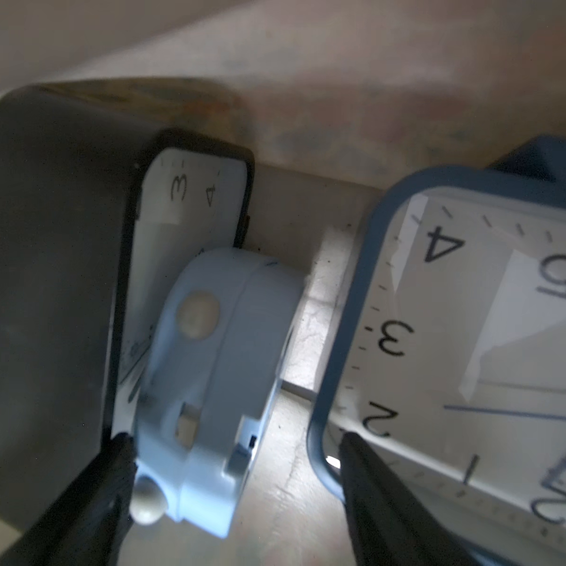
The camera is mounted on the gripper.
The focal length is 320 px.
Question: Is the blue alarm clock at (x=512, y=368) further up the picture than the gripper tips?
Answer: Yes.

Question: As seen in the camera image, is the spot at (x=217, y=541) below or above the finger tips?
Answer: Below.

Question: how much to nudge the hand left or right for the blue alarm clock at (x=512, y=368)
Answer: Right: 74 mm.

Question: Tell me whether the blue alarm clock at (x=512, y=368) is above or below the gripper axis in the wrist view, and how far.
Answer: Up: 28 mm.

